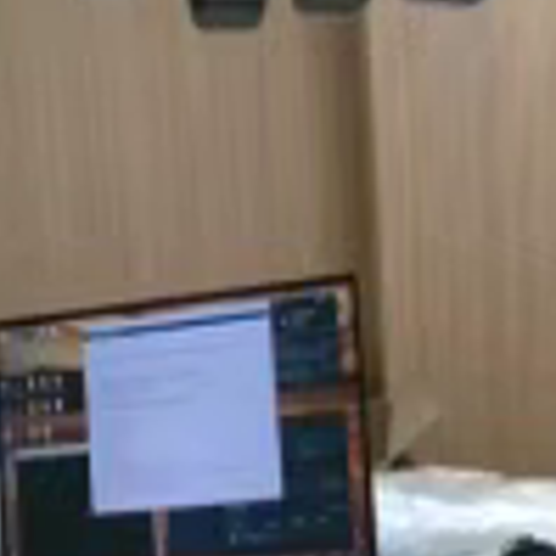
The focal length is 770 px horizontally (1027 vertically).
The spot at pixel 8,8 appears at a camera distance of 2.69m.
The z-distance from the camera to the spot at pixel 283,244 is 2.78m.
Between the spot at pixel 367,255 and the spot at pixel 294,401, the more distant from the lens is the spot at pixel 367,255.
